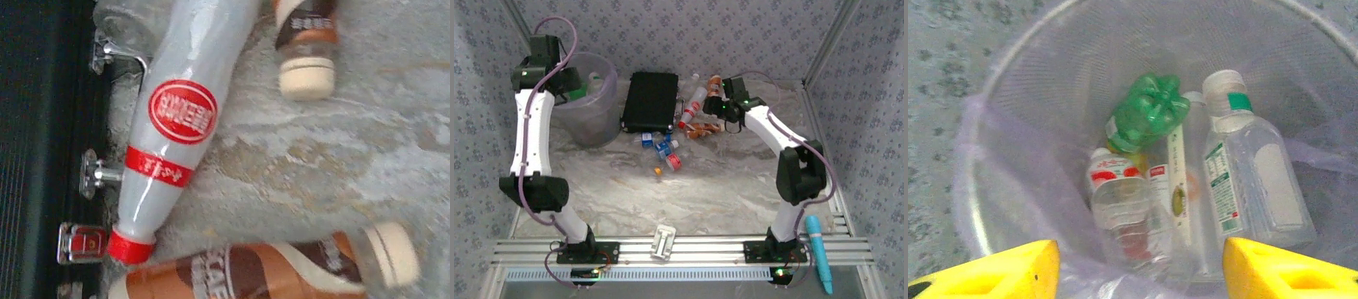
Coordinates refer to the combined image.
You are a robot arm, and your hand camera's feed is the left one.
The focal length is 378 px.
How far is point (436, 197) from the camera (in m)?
0.205
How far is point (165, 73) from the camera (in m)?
0.226
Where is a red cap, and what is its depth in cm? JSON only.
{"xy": [131, 247], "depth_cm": 24.8}
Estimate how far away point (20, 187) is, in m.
0.246
